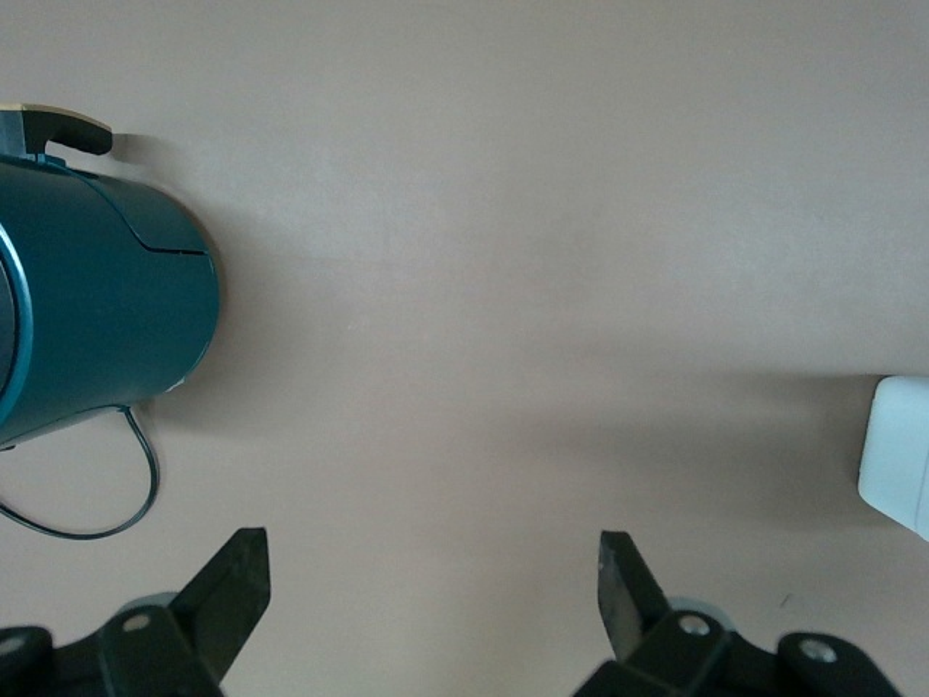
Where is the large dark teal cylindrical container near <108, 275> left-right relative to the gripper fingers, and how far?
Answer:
Left: 25.8 centimetres
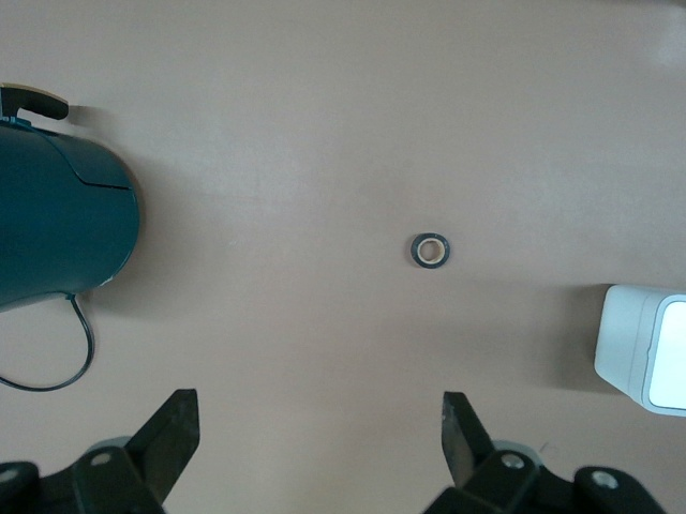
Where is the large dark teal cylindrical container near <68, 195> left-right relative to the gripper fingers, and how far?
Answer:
Left: 30.4 centimetres
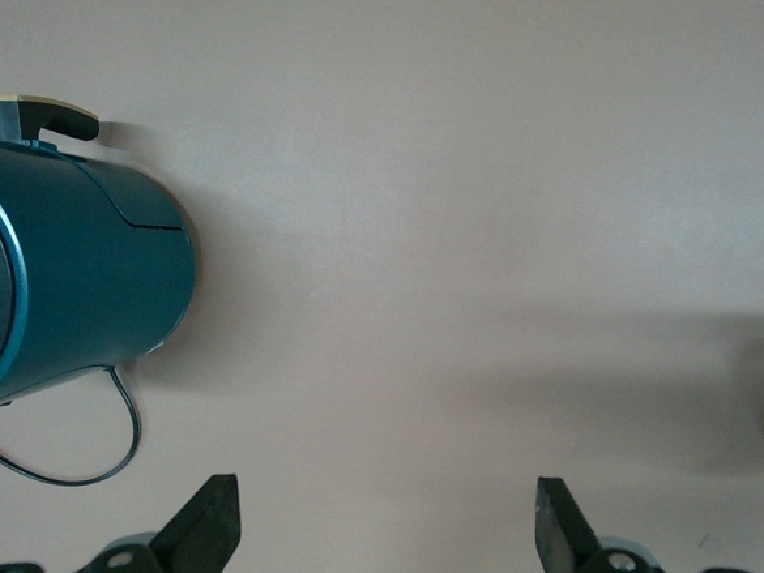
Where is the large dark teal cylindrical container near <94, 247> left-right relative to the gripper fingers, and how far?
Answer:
Left: 25.8 centimetres
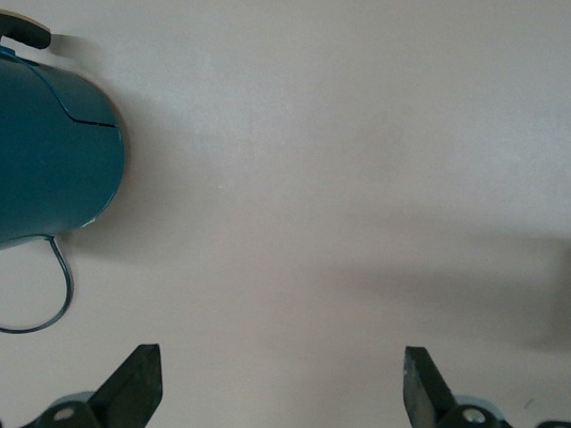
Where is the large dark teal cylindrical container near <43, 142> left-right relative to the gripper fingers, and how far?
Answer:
Left: 25.5 centimetres
